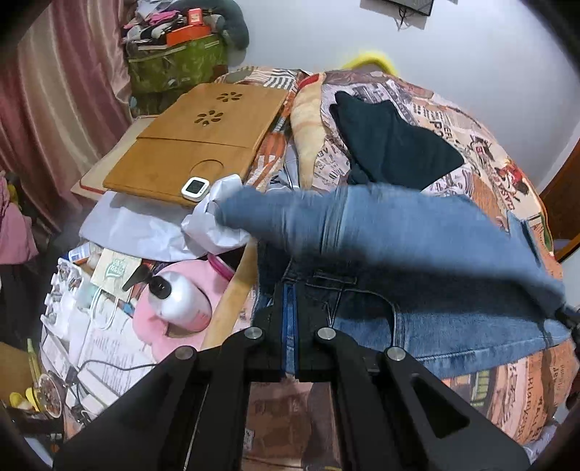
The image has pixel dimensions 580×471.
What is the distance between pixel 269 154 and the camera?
0.47 metres

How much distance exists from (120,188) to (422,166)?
59.9 centimetres

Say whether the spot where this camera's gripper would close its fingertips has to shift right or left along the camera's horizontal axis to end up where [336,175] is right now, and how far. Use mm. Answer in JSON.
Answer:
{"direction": "right", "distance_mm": 78}

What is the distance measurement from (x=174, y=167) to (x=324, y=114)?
13.94 inches

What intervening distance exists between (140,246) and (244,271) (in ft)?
0.91

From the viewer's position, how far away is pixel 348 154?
1.377 feet

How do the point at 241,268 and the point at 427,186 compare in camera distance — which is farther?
the point at 427,186

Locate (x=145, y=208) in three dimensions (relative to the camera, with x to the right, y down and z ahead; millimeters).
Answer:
(-320, -56, 413)

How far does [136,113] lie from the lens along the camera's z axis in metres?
1.13

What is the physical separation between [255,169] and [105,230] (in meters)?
0.39

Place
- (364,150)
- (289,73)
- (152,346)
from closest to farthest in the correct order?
(152,346)
(364,150)
(289,73)

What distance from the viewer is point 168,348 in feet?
0.90

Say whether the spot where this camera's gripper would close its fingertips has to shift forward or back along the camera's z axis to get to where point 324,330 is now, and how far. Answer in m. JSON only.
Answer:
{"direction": "back", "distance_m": 0.054}

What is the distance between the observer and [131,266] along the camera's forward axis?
36.0 cm

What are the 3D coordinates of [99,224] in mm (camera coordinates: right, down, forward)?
(-468, -22, 395)

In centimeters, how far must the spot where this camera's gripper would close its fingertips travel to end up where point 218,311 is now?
14.5

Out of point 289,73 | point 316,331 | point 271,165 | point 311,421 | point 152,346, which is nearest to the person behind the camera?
point 316,331

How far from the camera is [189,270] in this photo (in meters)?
0.34

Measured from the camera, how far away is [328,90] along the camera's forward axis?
53.4 centimetres

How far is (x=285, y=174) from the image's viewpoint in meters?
0.42

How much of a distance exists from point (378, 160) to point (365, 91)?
1.079ft

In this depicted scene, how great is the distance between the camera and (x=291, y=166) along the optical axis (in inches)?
16.76

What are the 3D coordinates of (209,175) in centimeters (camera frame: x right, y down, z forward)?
(-14.8, -10.6, 37.8)

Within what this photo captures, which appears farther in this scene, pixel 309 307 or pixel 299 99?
pixel 299 99

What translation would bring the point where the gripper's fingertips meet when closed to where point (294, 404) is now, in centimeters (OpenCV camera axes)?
(0.3, 11.2, 2.0)

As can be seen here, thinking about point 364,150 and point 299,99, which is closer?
point 364,150

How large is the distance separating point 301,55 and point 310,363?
62.84 inches
